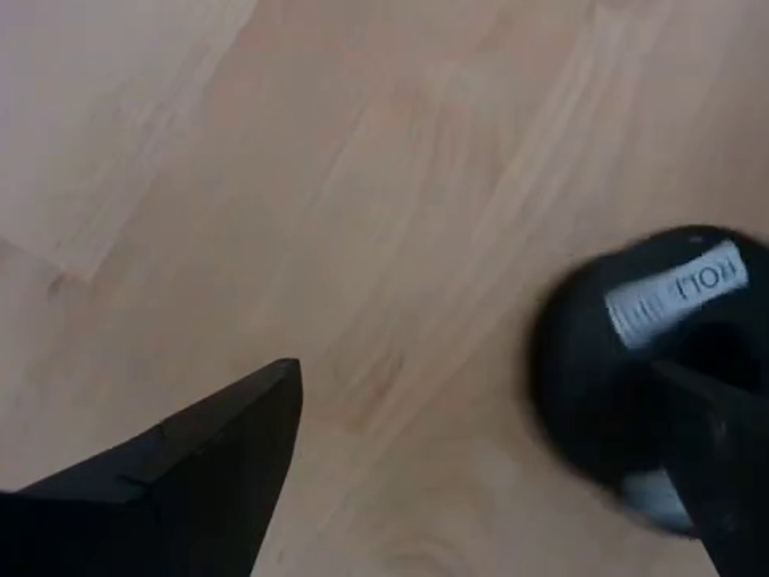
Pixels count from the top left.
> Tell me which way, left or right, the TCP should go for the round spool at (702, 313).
right
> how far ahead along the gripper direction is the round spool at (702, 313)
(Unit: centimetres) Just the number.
2.1
